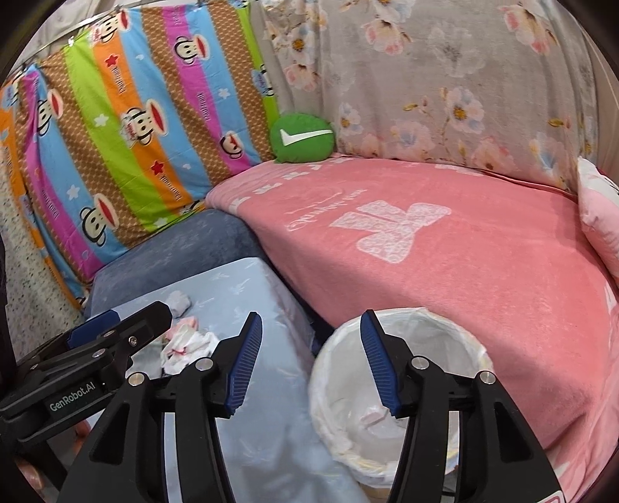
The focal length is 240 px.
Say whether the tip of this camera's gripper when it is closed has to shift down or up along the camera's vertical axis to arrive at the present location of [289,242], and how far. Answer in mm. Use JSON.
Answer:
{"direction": "up", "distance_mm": 80}

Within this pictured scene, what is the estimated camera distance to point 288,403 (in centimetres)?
27.5

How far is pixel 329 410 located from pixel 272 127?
130.6 centimetres

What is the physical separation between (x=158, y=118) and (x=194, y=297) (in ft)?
2.669

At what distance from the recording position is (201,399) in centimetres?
6.1

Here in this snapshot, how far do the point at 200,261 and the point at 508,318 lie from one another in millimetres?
838

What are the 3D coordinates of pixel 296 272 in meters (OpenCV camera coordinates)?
(-0.037, 0.032, 0.639)

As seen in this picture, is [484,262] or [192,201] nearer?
[484,262]

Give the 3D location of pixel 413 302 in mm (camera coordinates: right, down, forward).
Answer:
(161, 67, 350)

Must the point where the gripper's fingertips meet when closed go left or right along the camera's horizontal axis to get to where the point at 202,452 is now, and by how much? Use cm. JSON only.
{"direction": "left", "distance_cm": 3.0}

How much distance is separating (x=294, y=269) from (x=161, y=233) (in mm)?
736

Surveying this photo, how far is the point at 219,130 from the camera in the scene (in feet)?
3.156

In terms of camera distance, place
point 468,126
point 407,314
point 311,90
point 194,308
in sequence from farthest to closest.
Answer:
point 311,90 > point 468,126 > point 194,308 > point 407,314

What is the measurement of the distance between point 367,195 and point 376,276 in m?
0.340

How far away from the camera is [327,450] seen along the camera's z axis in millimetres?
213

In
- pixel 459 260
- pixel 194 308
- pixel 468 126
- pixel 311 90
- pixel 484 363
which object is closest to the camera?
pixel 484 363

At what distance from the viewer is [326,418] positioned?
23.5 cm

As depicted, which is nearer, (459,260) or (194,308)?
(459,260)

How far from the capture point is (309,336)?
595mm

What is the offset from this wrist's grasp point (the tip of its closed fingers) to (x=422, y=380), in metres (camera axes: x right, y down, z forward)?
(0.037, 0.005, -0.061)

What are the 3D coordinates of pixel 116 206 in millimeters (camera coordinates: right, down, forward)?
(-832, -230, 755)

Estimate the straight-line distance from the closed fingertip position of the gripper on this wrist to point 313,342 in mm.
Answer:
503

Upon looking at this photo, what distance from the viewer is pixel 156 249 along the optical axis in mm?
833

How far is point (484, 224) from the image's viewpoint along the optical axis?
43.6 cm

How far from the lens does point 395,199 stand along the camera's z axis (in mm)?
612

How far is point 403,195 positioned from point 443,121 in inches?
15.79

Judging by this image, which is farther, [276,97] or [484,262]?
[276,97]
